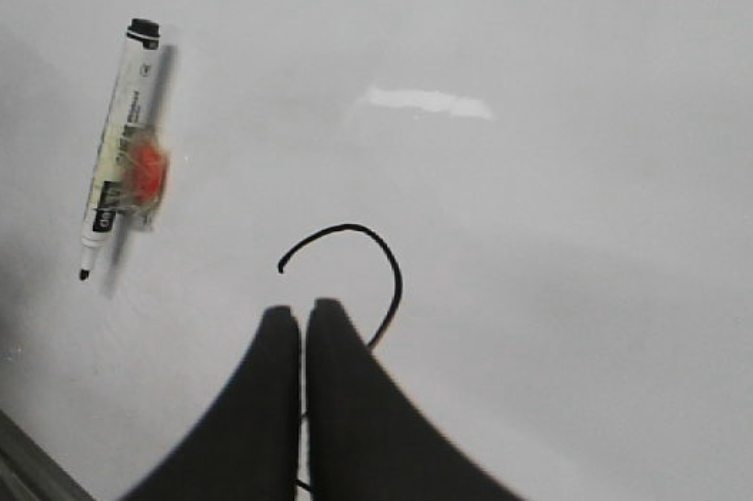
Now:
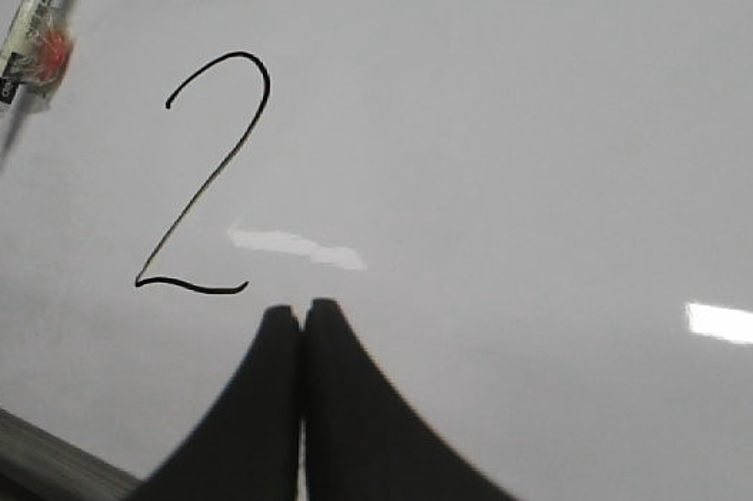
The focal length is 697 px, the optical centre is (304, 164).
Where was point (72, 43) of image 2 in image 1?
[167, 157]
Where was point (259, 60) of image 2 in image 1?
[382, 240]
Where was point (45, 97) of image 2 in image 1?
[146, 220]
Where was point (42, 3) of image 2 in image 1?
[128, 124]
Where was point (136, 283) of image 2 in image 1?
hidden
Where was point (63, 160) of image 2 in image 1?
[174, 298]
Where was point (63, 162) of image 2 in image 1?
[174, 300]
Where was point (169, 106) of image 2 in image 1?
[282, 270]
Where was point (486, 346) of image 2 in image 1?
out of view
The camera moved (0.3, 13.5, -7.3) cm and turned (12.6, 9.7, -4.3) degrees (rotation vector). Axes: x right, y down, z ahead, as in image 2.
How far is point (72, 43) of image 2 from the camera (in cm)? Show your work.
In image 1: (167, 157)
Lens distortion: small
Corrected for the turn = (167, 157) rotated by (-12.6, -9.7, 4.3) degrees = (29, 300)
Disparity in y = 300 − 43 = 257 px
Pixels from centre = 300 − 164 = 136 px
Depth = (focal length × move down − pixels from centre × move ahead) / disparity = (697 × 13.5 − 136 × (-7.3)) / 257 = (9409.5 − (-992.8)) / 257 = 10402.3 / 257 = 40.5 cm
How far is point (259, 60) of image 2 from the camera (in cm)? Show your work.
In image 1: (382, 240)
Lens distortion: small
Corrected for the turn = (382, 240) rotated by (-12.6, -9.7, 4.3) degrees = (252, 403)
Disparity in y = 403 − 60 = 343 px
Pixels from centre = 403 − 164 = 239 px
Depth = (focal length × move down − pixels from centre × move ahead) / disparity = (697 × 13.5 − 239 × (-7.3)) / 343 = (9409.5 − (-1744.7)) / 343 = 11154.2 / 343 = 32.5 cm
